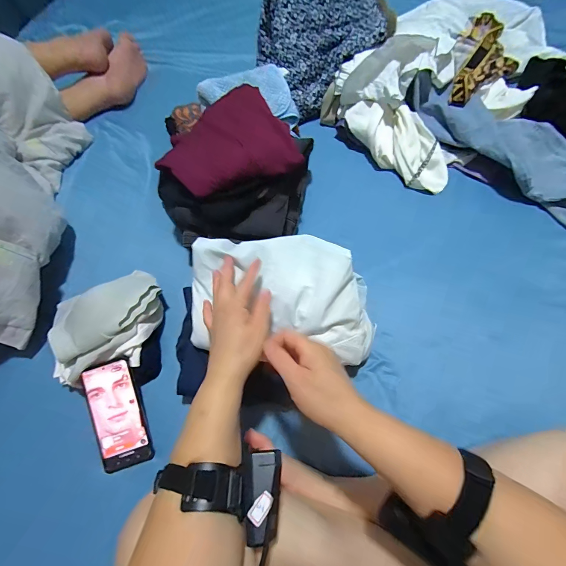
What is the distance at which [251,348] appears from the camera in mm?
329

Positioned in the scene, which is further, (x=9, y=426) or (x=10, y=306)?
(x=9, y=426)

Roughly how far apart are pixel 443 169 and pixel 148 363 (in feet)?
2.284

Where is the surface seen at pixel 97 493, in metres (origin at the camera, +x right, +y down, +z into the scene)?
(-0.372, 0.424, 0.591)

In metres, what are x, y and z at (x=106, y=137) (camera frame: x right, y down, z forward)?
(-0.456, -0.377, 0.762)

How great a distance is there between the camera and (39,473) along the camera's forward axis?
1.855 ft

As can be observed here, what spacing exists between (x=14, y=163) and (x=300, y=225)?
1.934ft

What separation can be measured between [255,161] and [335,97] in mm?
319

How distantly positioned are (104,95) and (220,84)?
410 mm

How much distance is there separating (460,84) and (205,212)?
1.835ft

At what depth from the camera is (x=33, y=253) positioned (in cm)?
51.2

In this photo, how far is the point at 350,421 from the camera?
27.4 centimetres

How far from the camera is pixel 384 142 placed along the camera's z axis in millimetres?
633

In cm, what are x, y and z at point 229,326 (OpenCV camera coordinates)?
(-6.1, 4.9, 33.2)

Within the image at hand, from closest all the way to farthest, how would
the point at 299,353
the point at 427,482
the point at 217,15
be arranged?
the point at 427,482, the point at 299,353, the point at 217,15

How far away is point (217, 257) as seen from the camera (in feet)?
1.378

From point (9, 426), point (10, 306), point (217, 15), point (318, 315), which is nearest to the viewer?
point (318, 315)

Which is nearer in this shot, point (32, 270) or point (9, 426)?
point (32, 270)

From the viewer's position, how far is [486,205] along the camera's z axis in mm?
614

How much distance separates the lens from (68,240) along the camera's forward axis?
612mm

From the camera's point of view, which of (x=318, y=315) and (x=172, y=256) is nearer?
(x=318, y=315)

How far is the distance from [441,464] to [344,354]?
22.0 cm

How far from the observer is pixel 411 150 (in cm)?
62.9
